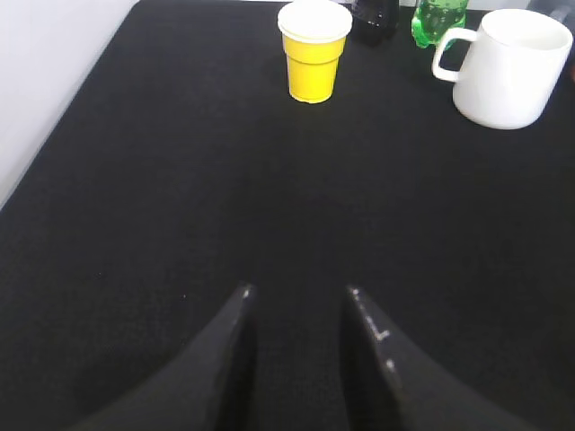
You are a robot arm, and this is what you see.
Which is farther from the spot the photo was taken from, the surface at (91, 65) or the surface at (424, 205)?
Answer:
surface at (91, 65)
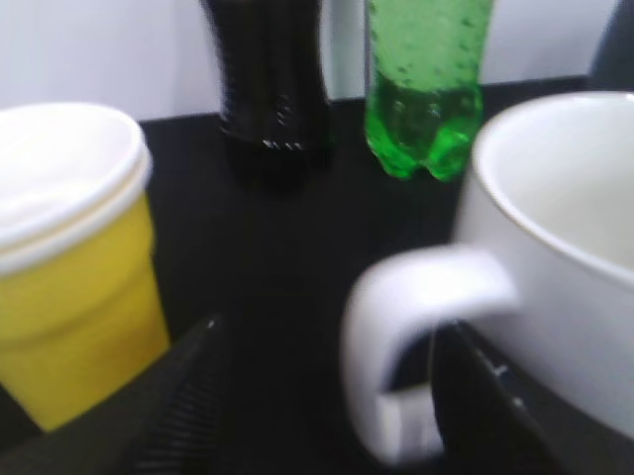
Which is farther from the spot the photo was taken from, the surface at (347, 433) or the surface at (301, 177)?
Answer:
surface at (301, 177)
